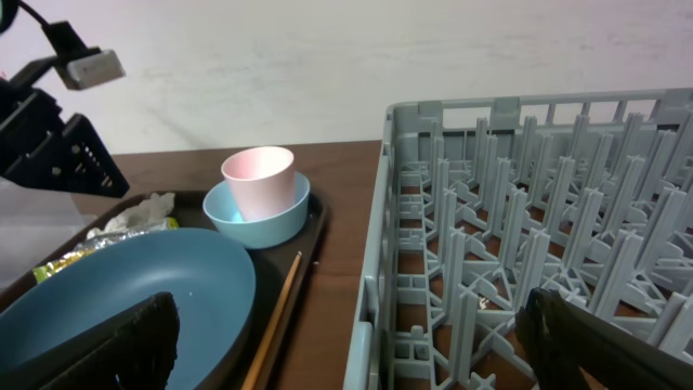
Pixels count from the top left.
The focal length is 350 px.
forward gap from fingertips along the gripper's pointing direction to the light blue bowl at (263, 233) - 239 millimetres
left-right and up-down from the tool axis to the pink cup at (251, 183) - 90 millimetres left, 61 millimetres down
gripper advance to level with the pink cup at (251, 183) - 241 millimetres
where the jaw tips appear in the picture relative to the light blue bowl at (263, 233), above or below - below
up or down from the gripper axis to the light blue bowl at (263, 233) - down
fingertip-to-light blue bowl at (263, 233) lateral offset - 83 millimetres left
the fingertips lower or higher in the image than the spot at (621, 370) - higher
